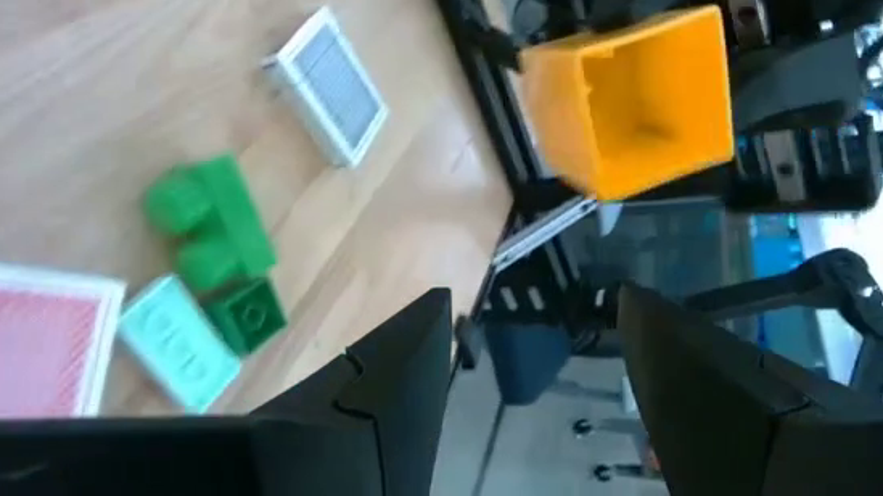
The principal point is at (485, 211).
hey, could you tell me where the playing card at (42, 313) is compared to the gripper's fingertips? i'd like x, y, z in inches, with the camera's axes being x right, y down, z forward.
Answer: (-6.9, 0.7, 3.3)
